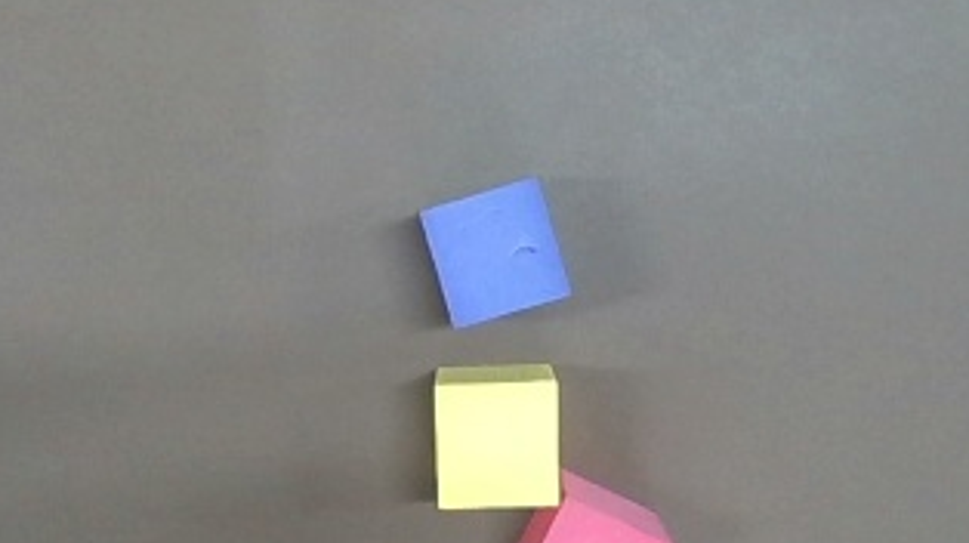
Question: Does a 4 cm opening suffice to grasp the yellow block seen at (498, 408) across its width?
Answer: no

